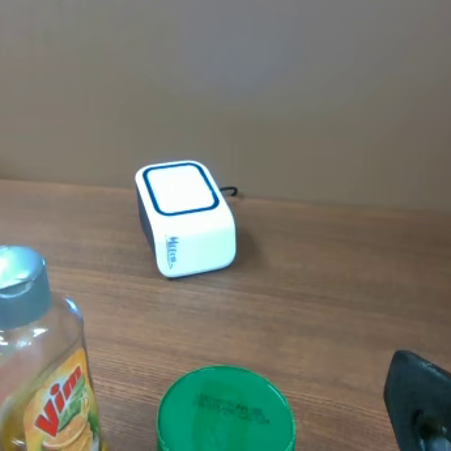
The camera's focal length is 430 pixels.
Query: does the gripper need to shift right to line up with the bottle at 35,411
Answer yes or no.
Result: No.
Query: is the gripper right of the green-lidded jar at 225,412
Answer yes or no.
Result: No.
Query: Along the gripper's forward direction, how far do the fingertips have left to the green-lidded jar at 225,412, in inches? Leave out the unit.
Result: 3
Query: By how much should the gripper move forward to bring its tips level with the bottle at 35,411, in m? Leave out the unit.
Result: 0.07
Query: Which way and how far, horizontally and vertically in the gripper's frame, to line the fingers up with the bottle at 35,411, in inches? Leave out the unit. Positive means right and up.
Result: -3, -4
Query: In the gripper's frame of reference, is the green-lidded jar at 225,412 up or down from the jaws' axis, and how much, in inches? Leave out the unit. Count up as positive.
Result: -4
